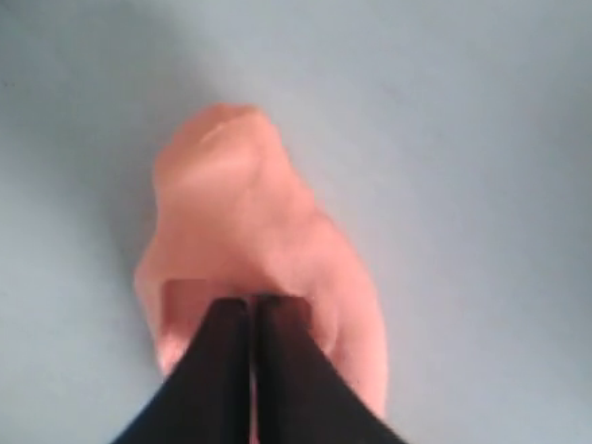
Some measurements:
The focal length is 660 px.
[request] What depth would a depth sensor at the camera report for pixel [171, 31] in meters? Round it.
[reply] ~0.12 m.
[request] From the camera, how far is pixel [7, 290] in meters? Round it.
[reply] ~0.14 m.
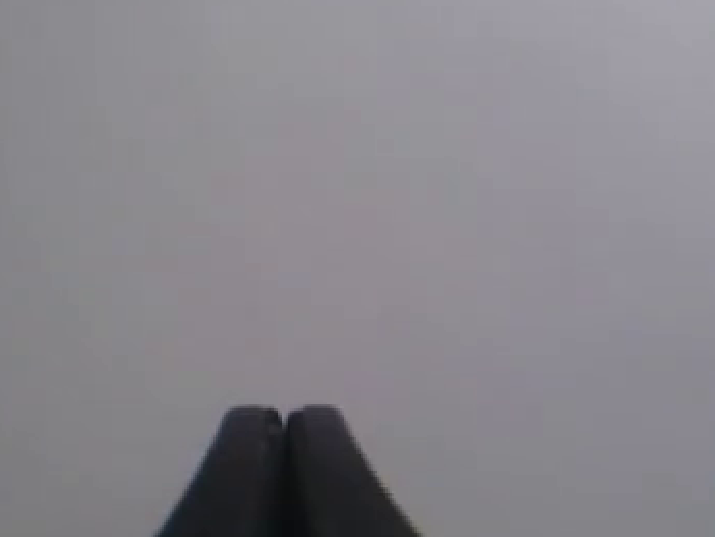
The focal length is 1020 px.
[request] What depth would a depth sensor at the camera report for pixel [639, 54] in meters? Round it.
[reply] ~0.40 m.
[request] From the camera, how far is pixel [515, 1] in meters? Round it.
[reply] ~0.40 m.
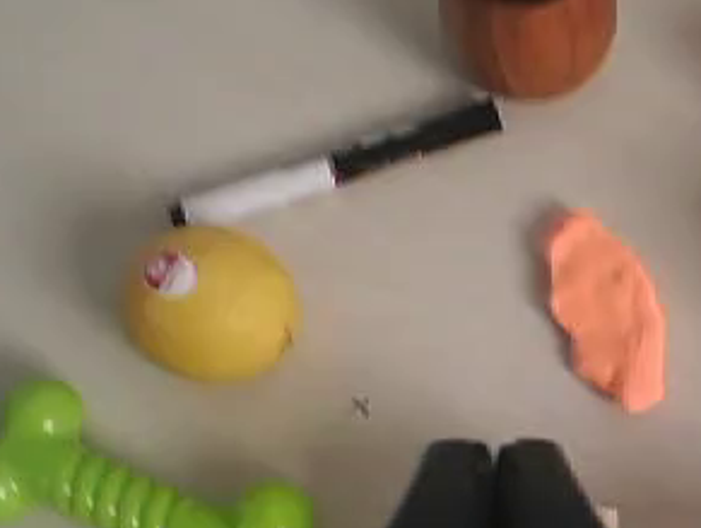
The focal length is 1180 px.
[request] What depth would a depth sensor at the camera report for pixel [285, 502] in meters? Round it.
[reply] ~0.43 m.
[request] From the camera, how far is pixel [526, 312] in meters? Round it.
[reply] ~0.47 m.
